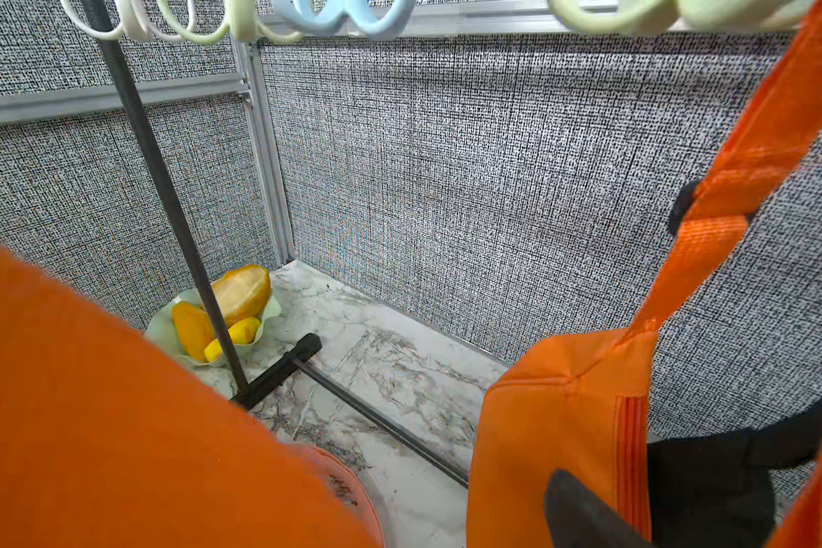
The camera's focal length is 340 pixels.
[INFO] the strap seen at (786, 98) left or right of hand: Right.
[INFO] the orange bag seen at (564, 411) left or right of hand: Right.
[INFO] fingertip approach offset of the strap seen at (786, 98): 4.4 cm.
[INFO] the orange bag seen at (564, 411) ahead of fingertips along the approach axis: 9.3 cm.
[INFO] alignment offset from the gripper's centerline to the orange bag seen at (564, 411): 10.4 cm to the right; 5.9 cm down.
